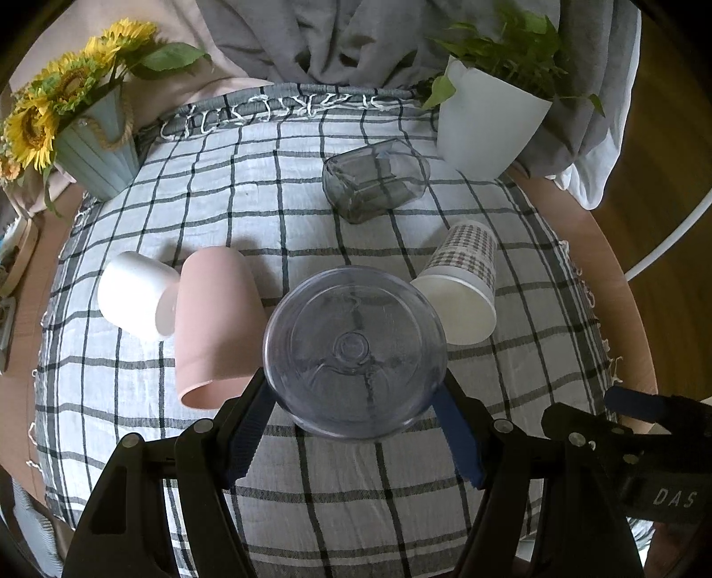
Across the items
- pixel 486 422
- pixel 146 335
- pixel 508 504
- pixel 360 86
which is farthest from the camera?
pixel 360 86

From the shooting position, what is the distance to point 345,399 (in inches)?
3.46

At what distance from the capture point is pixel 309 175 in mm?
293

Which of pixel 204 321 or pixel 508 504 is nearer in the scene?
pixel 508 504

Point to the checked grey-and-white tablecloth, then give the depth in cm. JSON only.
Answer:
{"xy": [311, 502], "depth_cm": 15.7}

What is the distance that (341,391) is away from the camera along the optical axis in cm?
8.8

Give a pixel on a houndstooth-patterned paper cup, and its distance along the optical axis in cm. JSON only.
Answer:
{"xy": [463, 289], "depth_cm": 16.7}

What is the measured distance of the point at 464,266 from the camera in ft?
0.569

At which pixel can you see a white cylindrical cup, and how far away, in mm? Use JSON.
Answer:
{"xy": [135, 295], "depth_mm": 156}

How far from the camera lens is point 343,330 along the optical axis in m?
0.095

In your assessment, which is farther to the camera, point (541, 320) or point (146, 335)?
point (541, 320)

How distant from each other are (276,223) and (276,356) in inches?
7.82

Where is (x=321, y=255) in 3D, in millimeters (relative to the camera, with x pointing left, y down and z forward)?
(29, -42, 245)

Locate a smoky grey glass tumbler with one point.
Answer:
[376,179]

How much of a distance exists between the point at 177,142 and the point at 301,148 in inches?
9.06

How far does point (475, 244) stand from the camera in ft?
0.634

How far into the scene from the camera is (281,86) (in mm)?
324

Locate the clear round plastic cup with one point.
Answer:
[354, 353]

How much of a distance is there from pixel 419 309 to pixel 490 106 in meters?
0.277

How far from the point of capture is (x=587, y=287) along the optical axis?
256mm

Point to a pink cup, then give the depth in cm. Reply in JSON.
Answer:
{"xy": [213, 324], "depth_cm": 14.4}

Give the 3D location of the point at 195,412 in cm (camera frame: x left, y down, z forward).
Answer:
(12.4, 8.7, 17.7)

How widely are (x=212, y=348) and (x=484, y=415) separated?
5.31 inches
